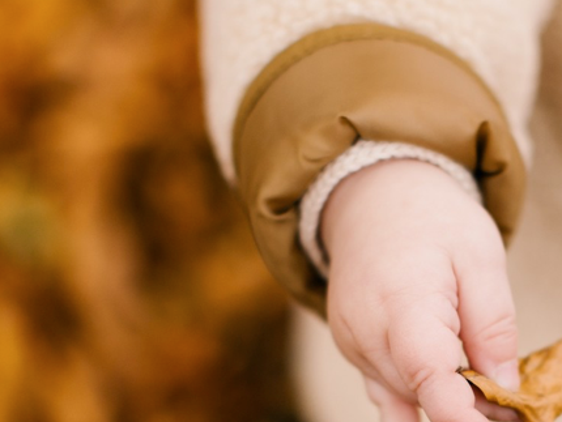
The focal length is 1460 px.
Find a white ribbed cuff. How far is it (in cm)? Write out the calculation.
Pixel: (350, 167)
Edges: (301, 216), (442, 154)
Size in the image = √((442 - 301)² + (216 - 154)²) = 154 px
True size ≈ 5.0 cm
Distance = focal length × true size / size in the image = 1460 × 5.0 / 154 = 47.4 cm
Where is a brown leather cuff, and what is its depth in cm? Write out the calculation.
Pixel: (366, 110)
Edges: (234, 169), (489, 93)
Size in the image = √((489 - 234)² + (169 - 93)²) = 266 px
True size ≈ 8.6 cm
Distance = focal length × true size / size in the image = 1460 × 8.6 / 266 = 47.2 cm
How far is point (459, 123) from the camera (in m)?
0.464
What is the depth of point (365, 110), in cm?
46.2
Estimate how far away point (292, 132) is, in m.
0.469
